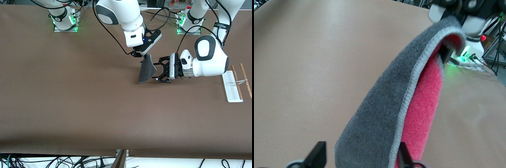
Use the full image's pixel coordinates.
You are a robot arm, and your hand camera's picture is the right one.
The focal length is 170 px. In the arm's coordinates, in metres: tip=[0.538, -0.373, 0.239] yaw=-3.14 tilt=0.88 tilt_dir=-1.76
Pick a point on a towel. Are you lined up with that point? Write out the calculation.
Towel: pixel (384, 122)
Going straight down, the gripper lands at: (358, 155)
Gap right in the picture ≈ 0.014 m
Gap up in the picture ≈ 0.010 m
Picture right, in the arm's axes = (cos(yaw), sin(yaw)) = (cos(-3.14), sin(-3.14)) = (-1.000, -0.002)
Picture up, in the arm's axes = (-sin(yaw), cos(yaw)) = (0.002, -1.000)
Move = gap right · picture right + gap up · picture up = 0.014 · (-1.000, -0.002) + 0.010 · (0.002, -1.000) = (-0.014, -0.010) m
Target = tip + move = (0.538, -0.373) + (-0.014, -0.010) = (0.524, -0.383) m
Length of the move = √((-0.014)² + (-0.010)²) = 0.017 m
Lined up (within 0.02 m)? 0.017 < 0.02, so yes
